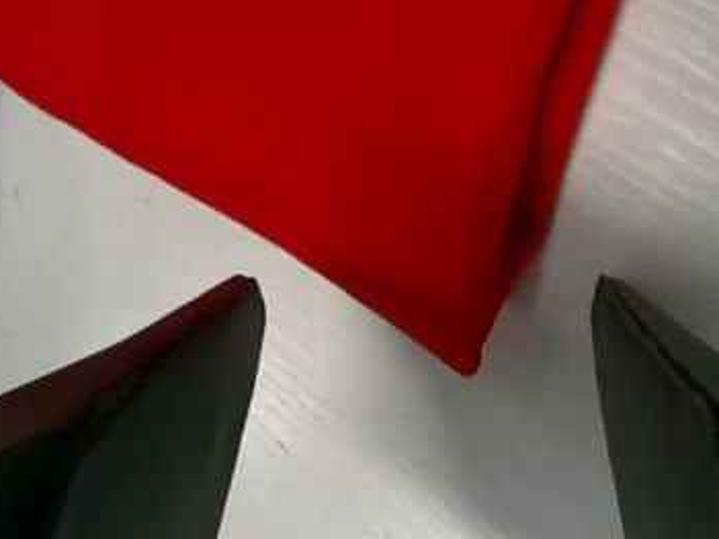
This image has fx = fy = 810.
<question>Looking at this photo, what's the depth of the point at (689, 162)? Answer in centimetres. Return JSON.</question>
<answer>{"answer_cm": 12.5}</answer>
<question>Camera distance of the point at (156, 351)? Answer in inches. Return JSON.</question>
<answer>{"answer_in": 4.2}</answer>
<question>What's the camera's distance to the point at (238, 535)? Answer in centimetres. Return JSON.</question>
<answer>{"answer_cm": 25.1}</answer>
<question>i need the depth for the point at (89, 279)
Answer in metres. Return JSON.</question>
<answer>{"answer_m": 0.258}</answer>
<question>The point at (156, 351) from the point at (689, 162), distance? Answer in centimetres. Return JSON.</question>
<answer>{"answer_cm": 8.6}</answer>
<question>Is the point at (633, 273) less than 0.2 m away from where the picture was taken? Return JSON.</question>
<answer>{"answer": true}</answer>
